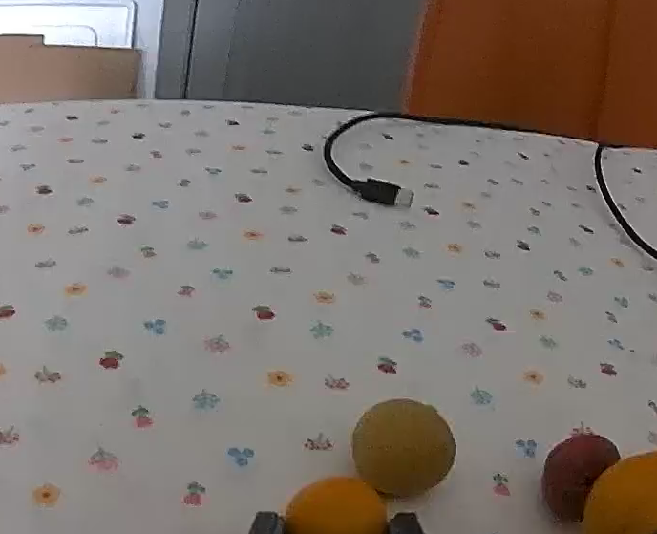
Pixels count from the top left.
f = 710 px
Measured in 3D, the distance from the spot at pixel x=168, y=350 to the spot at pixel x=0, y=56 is 1.36 m.
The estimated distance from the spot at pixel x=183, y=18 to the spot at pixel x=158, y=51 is 0.09 m.
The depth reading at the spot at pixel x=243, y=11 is 1.47 m.
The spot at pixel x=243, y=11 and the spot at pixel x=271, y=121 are 1.19 m apart.
